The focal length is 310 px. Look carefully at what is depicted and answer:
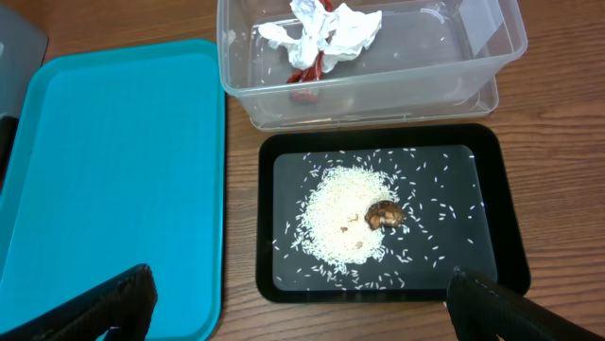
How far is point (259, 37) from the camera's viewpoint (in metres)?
0.45

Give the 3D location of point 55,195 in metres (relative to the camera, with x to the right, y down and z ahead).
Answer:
(-0.332, 0.035, 0.412)

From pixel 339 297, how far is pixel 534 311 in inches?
11.26

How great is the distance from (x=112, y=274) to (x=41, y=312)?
0.305 feet

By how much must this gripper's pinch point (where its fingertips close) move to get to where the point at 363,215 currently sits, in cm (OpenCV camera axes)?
(7.4, 1.9, 26.3)

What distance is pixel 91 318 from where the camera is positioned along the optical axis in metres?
0.07

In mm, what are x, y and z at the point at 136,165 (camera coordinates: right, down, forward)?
(-221, -6, 414)

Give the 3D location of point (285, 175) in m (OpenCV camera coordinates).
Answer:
(-0.019, 0.008, 0.389)

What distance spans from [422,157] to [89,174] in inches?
17.39

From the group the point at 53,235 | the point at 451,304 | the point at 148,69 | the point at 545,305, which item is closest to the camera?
the point at 451,304

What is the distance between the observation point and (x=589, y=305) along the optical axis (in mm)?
313

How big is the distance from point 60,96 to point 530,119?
26.07 inches

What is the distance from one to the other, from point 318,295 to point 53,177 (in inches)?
15.44

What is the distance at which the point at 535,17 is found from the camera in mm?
426

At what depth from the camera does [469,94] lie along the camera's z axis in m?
0.38

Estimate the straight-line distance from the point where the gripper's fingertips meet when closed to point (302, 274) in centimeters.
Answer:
26.8

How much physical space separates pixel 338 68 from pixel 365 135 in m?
0.12

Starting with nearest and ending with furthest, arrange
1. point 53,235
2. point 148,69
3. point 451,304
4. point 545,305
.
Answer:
point 451,304, point 545,305, point 53,235, point 148,69

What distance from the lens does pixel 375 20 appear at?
416 millimetres

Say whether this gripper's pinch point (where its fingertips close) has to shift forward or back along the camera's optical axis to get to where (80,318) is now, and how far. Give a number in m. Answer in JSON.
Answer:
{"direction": "back", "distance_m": 0.030}

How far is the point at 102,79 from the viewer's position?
46.7 centimetres

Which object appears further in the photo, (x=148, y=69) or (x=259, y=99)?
(x=148, y=69)

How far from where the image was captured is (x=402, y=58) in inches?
16.59

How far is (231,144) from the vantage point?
413 mm

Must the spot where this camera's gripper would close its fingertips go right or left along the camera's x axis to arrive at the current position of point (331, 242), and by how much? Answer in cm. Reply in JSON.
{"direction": "right", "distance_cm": 3.7}

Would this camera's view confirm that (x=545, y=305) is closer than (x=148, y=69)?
Yes

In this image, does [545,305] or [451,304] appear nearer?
[451,304]
